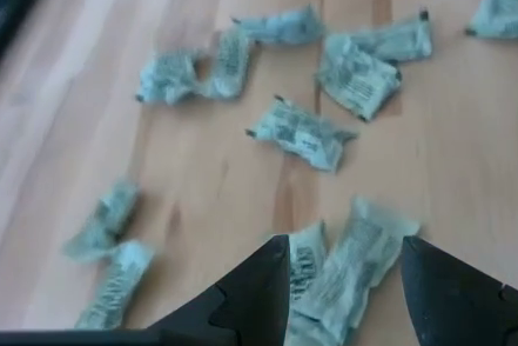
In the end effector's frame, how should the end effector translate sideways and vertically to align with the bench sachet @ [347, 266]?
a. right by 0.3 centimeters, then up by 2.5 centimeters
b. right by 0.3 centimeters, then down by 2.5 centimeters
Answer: b.
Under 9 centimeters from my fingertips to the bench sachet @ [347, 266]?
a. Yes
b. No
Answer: a.
